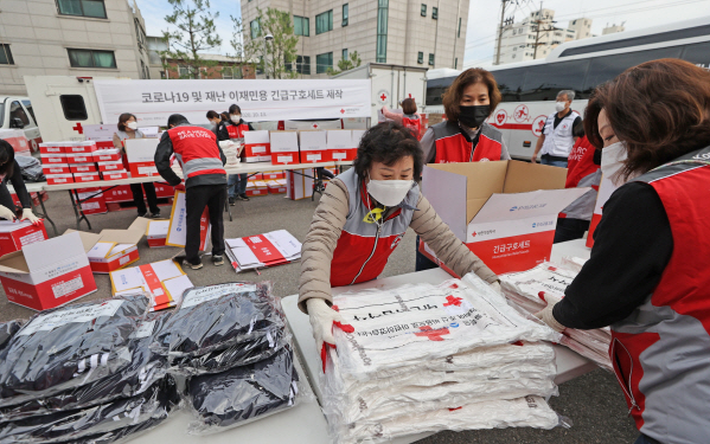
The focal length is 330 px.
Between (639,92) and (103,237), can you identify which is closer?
(639,92)

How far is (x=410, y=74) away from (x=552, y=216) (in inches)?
383

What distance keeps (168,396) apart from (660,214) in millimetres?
1274

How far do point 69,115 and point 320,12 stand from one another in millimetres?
23016

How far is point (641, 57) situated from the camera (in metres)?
6.02

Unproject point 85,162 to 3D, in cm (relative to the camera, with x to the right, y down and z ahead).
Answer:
(-346, -76, 425)

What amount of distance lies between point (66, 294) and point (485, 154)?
3.65m

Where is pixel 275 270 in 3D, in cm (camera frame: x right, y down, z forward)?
(-87, 53, 359)

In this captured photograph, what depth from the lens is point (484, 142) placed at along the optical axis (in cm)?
216

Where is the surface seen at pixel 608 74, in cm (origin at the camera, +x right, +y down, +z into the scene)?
(497, -290, 651)

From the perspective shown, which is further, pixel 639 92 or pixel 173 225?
pixel 173 225

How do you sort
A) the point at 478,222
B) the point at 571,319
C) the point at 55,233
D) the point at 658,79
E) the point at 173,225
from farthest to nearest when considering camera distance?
the point at 55,233
the point at 173,225
the point at 478,222
the point at 571,319
the point at 658,79

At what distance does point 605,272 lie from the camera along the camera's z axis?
74 centimetres

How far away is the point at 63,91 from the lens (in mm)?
6941

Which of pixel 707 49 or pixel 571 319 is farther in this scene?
pixel 707 49

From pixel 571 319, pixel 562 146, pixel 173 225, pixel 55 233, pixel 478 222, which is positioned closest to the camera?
pixel 571 319

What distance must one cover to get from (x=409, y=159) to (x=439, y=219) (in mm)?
344

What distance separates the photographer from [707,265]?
63 centimetres

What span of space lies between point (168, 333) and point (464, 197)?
125cm

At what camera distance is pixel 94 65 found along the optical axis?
50.3 feet

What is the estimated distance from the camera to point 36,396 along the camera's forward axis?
2.41ft

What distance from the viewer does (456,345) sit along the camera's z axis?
2.78 feet

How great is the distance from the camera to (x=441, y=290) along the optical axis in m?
1.17
